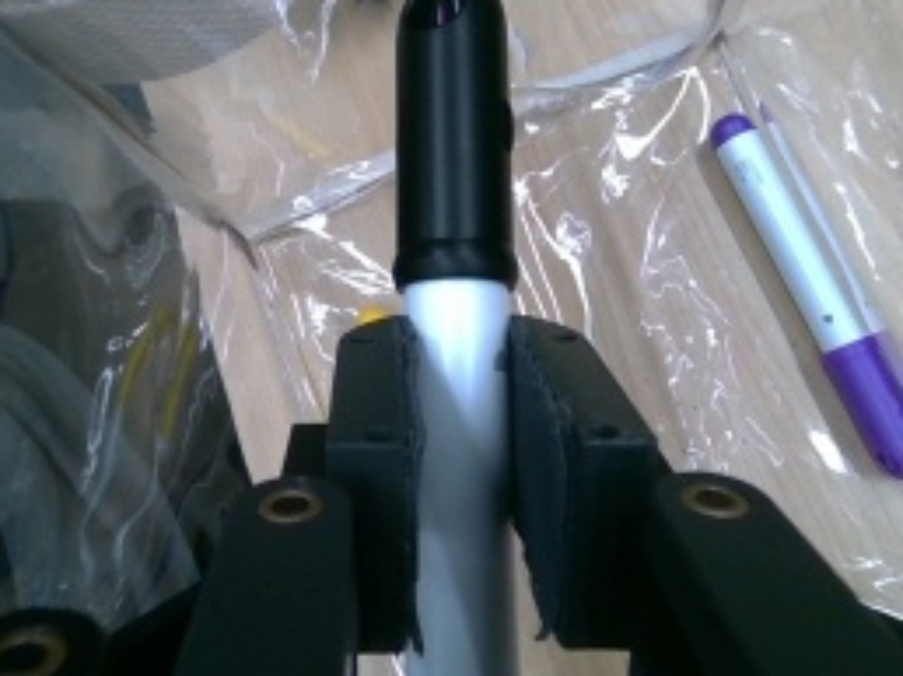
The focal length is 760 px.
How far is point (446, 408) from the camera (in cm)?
10.3
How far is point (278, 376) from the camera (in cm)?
28.4
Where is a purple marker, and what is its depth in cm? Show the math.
Pixel: (820, 281)
Endpoints: (799, 309), (852, 282)
Apparent size = sqrt((852 - 799)^2 + (309 - 282)^2) = 59 px
Physical size ≈ 1.9 cm
Distance from the camera = focal length * physical size / apparent size = 760 * 1.9 / 59 = 24.5 cm
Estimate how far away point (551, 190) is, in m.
0.284
